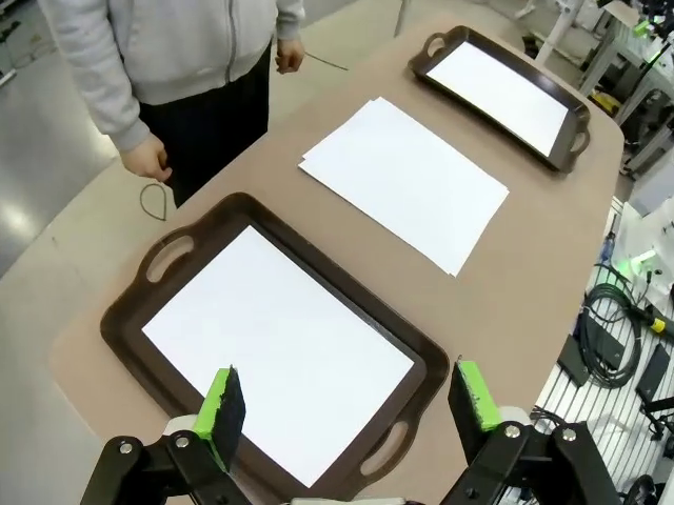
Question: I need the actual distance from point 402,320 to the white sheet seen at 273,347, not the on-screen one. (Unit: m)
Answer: 0.170 m

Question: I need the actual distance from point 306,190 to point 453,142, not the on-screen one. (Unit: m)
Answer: 0.286 m

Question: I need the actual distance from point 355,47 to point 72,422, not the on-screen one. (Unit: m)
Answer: 2.422 m

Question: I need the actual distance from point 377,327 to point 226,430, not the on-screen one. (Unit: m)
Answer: 0.397 m

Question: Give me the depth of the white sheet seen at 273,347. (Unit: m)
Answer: 0.472 m

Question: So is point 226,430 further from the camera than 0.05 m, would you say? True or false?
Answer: True

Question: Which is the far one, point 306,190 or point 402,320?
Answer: Point 306,190

